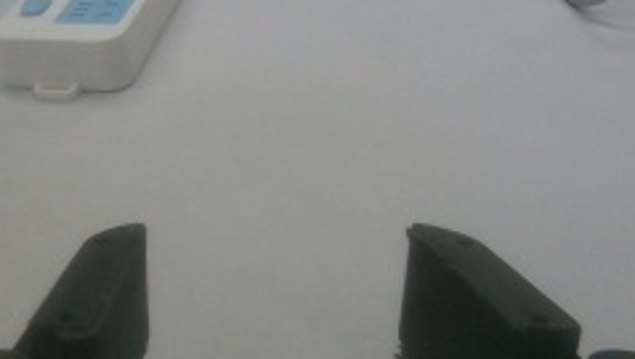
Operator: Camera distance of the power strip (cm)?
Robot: Depth: 29.4 cm.
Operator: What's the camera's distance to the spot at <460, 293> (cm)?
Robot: Roughly 8.4 cm from the viewpoint.
